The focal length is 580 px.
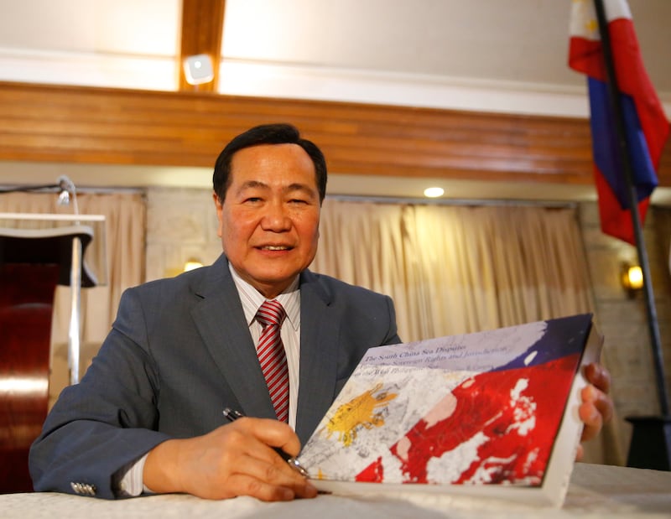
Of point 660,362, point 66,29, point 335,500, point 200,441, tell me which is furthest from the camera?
point 66,29

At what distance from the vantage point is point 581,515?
532mm

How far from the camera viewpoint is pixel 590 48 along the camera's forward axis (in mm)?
3160

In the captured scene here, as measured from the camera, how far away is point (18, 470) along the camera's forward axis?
1841 mm

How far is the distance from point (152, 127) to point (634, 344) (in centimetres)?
521

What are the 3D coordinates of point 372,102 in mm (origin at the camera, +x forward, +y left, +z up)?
(5555, -355, 1492)

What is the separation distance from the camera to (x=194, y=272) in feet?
4.95

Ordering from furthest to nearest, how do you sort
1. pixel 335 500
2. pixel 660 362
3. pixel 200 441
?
pixel 660 362 → pixel 200 441 → pixel 335 500

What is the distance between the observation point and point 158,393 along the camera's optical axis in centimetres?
125

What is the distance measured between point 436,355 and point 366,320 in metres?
0.76

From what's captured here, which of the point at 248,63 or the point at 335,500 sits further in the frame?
the point at 248,63

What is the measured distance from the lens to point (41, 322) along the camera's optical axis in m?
1.97

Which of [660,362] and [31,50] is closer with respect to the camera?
[660,362]

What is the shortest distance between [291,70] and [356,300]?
14.2 feet

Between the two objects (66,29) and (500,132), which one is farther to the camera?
(500,132)

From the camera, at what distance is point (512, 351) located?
0.71 metres

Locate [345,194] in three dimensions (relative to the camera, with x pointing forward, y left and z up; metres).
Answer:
(5.84, -0.10, 0.65)

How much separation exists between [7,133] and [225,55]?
1.90 metres

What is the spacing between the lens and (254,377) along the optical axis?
47.8 inches

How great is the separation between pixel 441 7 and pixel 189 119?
2367 millimetres

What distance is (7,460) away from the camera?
6.02 feet

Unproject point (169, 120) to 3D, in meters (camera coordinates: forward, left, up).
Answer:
(4.93, 1.41, 1.18)

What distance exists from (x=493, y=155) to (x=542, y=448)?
211 inches
